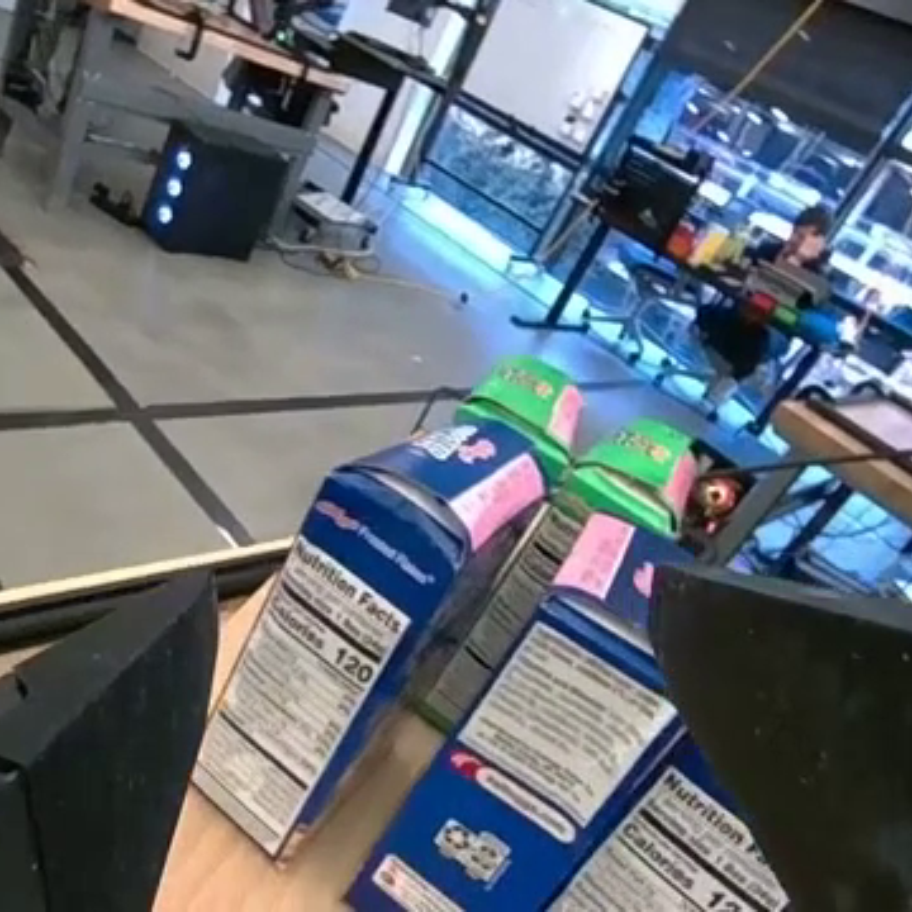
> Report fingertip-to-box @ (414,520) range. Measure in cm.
8.7 centimetres
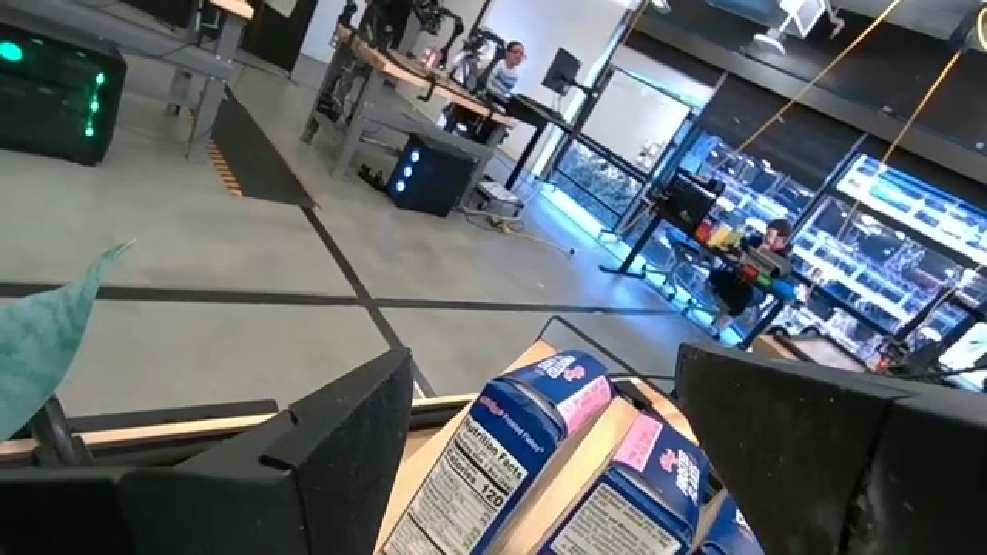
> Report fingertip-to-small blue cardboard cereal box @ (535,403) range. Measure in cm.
10.4 centimetres
